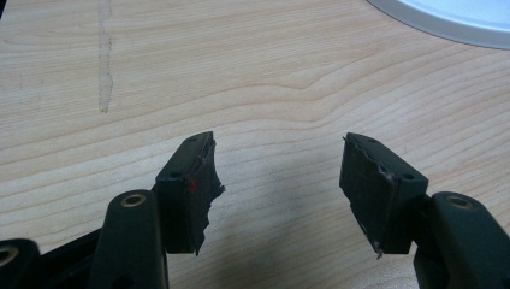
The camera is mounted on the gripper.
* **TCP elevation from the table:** 0.9 inches
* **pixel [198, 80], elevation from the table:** 0.0 inches
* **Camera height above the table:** 5.0 inches
